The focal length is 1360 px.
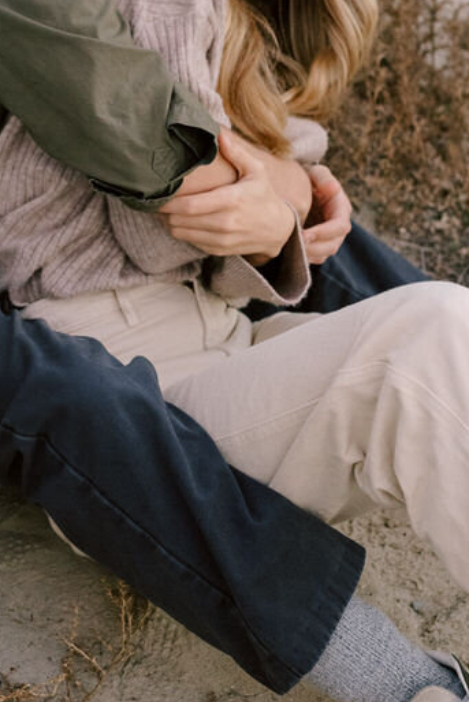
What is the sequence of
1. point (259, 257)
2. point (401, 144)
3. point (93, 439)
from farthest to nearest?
point (401, 144) → point (259, 257) → point (93, 439)

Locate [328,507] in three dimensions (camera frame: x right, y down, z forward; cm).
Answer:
(16, 26, 235)

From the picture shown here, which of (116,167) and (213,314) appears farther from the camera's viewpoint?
(213,314)

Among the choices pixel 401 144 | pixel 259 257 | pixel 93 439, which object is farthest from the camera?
pixel 401 144

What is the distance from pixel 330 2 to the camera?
2.98 m

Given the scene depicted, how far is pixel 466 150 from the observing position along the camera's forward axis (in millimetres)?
3884

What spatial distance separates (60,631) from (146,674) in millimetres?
180

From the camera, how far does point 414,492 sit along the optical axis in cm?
219

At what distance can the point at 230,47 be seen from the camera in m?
2.75

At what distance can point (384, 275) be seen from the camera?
310cm

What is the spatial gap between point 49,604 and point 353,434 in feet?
2.60

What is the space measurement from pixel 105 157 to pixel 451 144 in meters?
1.82

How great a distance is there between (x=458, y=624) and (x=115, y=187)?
1.26m

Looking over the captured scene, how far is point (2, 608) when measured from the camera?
105 inches

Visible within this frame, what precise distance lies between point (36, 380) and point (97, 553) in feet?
1.05

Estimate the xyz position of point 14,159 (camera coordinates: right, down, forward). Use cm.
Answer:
(-39, -34, 241)

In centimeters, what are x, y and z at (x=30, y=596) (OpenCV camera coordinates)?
(-40, 48, 271)

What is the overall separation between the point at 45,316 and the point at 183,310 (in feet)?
0.96

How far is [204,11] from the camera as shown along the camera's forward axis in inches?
94.4

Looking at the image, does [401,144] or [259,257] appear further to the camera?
[401,144]

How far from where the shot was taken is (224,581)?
2.24 meters

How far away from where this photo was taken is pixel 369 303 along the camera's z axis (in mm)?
2268
